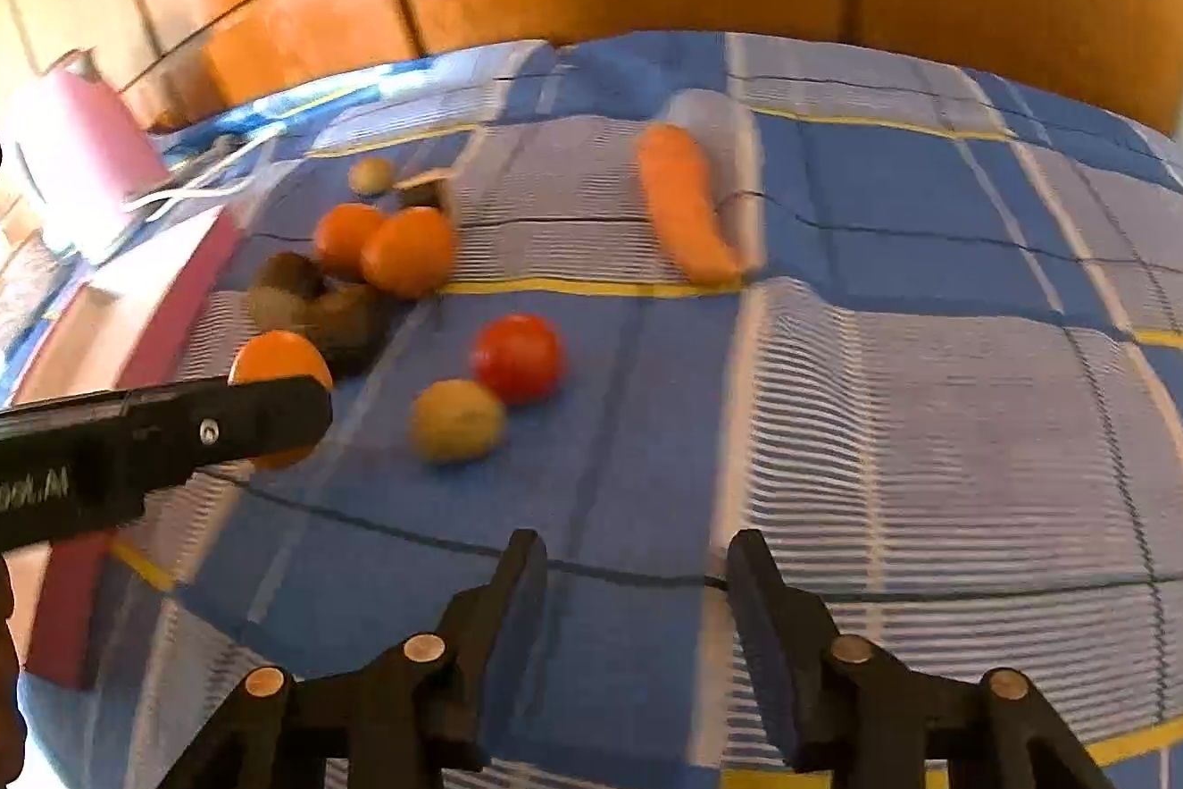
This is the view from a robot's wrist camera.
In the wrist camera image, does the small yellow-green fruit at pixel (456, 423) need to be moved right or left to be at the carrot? right
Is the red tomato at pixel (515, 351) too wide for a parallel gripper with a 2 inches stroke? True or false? false
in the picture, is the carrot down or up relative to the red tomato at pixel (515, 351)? up
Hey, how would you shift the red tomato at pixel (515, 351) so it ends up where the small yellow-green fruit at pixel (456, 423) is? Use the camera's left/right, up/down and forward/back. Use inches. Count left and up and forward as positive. +0.6, -0.8, -0.4
